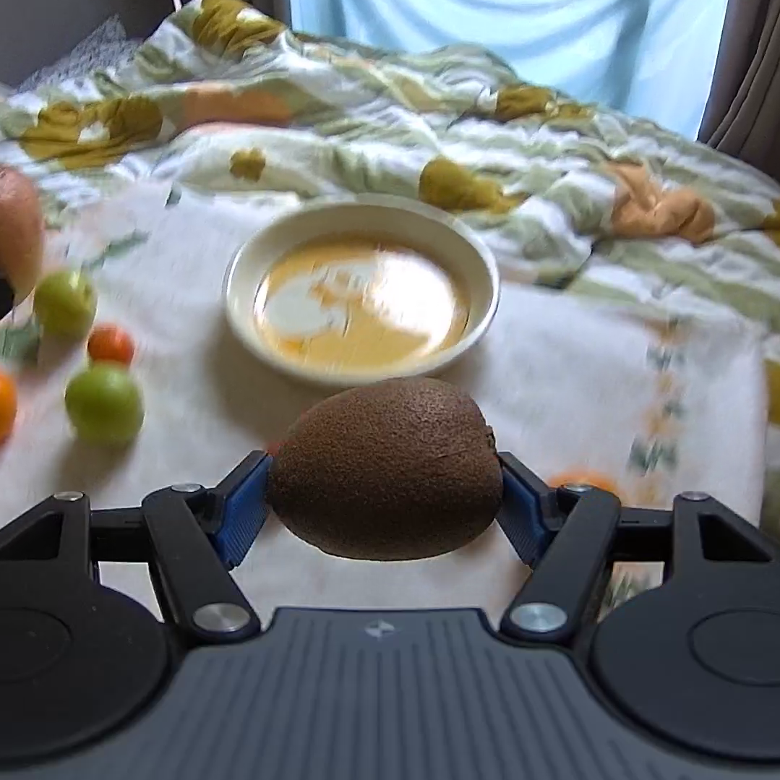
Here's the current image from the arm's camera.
Horizontally in the photo, is the path from the bowl at (396, 223) to the apple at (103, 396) to the right or to the left?
Answer: left
Is the brown kiwi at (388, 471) less than 0.1 meters wide from edge to edge? Yes or no?
Answer: yes
Is the apple supposed to come closer to the camera or go farther from the camera to get to the brown kiwi?
Answer: closer
right or left: where does the apple have to go to get to the brown kiwi?
Answer: right
Does moving the bowl at (396, 223) to where the apple is mean moving it farther from the camera or closer to the camera?
Answer: closer
If the brown kiwi were slid to the bowl at (396, 223), which way would it move in the image, down or up?
Answer: up
